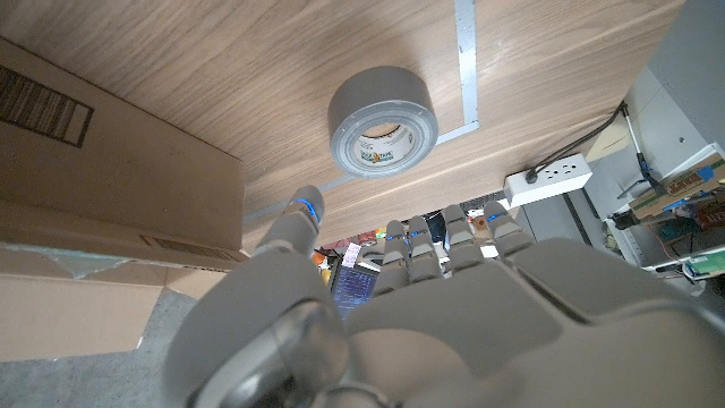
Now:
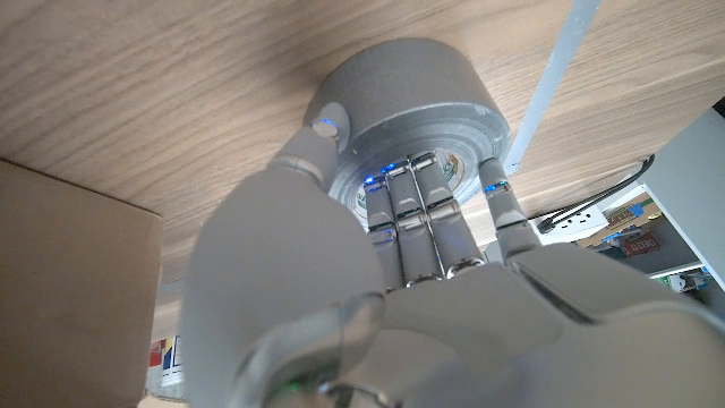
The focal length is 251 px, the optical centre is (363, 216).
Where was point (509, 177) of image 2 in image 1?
[473, 133]
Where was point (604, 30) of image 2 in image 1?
[489, 27]
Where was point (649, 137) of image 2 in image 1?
[598, 92]
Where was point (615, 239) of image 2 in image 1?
[684, 209]
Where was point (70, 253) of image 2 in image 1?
[208, 174]
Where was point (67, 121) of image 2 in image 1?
[207, 109]
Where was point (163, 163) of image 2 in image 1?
[245, 129]
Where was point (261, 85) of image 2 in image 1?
[290, 84]
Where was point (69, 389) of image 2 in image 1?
[214, 232]
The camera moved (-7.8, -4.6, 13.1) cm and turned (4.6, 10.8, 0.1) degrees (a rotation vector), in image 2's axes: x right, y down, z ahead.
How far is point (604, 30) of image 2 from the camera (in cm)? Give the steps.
In image 1: (489, 27)
Lens distortion: small, but non-square pixels can throw off triangulation
Estimated depth ≈ 16.3 cm
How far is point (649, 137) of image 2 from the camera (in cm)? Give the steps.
In image 1: (598, 92)
Lens distortion: small, but non-square pixels can throw off triangulation
Estimated depth ≈ 30.1 cm
